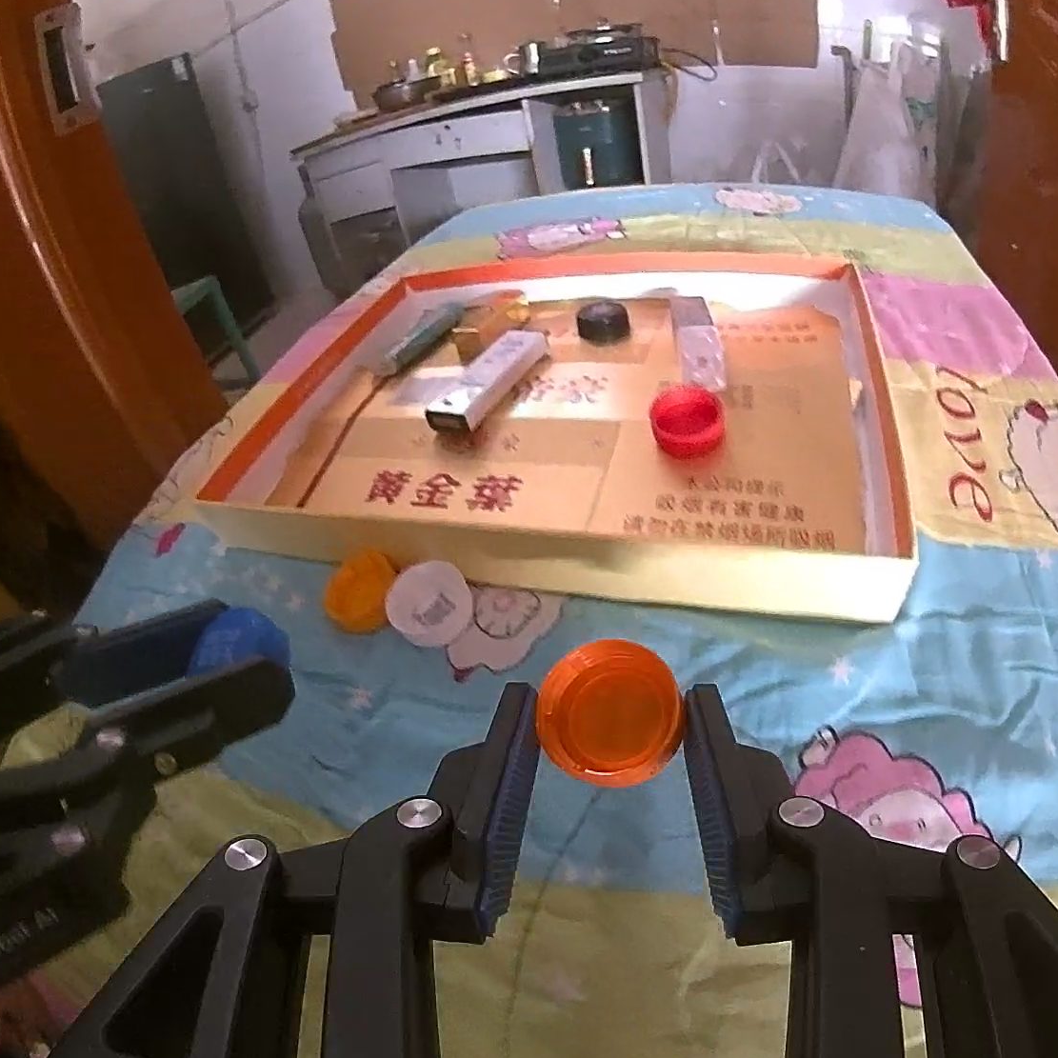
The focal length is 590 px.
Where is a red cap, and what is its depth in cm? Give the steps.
Pixel: (687, 418)
Endpoints: (652, 428), (723, 414)
Apparent size = √((723 - 652)² + (428 - 414)²) = 72 px
True size ≈ 3.0 cm
Depth = focal length × true size / apparent size = 590 × 3.0 / 72 = 24.6 cm
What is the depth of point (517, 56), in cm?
149.7
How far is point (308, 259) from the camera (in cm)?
227.7
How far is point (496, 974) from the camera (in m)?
0.123
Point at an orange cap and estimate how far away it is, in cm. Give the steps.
Pixel: (608, 706)
Endpoints: (536, 713), (682, 713)
Apparent size = 682 - 536 = 146 px
True size ≈ 2.9 cm
Depth = focal length × true size / apparent size = 590 × 2.9 / 146 = 11.7 cm
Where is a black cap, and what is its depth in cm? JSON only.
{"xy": [603, 319], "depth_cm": 30.9}
